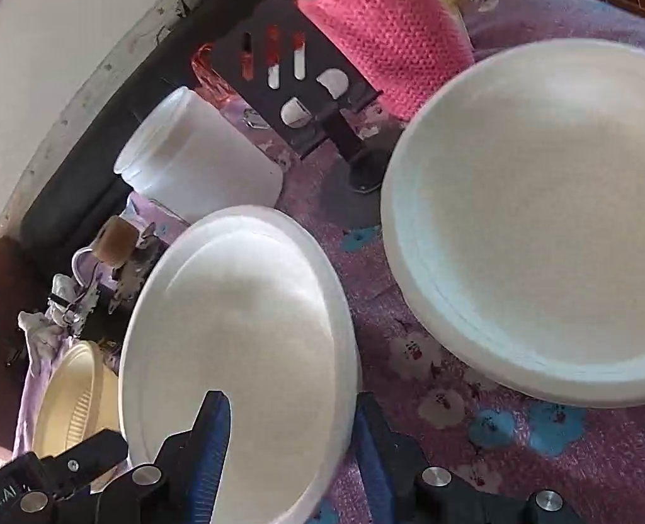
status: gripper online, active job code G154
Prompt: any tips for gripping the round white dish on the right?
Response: Pinch it gently by the rim, since squeezing too hard could bend or crack it.

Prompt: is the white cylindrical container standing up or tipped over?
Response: It looks tipped over on its side.

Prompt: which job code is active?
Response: G154

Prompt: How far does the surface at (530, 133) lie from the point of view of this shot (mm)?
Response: 157 millimetres

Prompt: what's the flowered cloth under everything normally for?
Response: It's normally used to cover and protect a table.

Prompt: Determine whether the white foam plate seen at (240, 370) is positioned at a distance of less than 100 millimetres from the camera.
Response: No

